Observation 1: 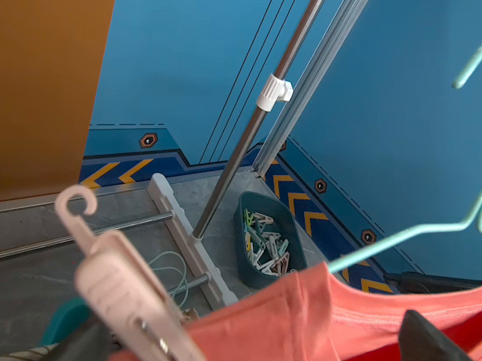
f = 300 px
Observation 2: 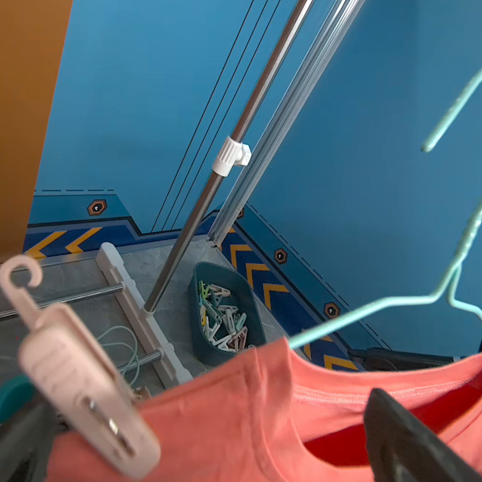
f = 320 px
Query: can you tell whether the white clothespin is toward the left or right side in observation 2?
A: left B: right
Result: A: left
